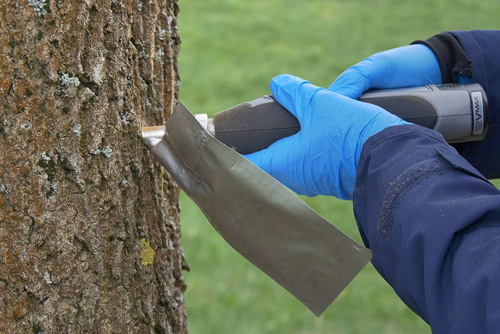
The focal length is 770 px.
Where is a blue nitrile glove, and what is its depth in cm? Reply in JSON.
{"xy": [321, 138], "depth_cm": 61.2}
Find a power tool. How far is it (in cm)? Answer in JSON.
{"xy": [401, 103], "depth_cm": 62.2}
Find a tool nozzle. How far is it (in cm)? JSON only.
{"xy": [160, 131], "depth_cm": 59.4}
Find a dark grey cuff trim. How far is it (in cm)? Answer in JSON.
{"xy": [405, 186], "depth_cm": 52.3}
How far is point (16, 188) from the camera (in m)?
0.537
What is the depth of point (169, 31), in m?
0.637
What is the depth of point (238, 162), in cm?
55.8
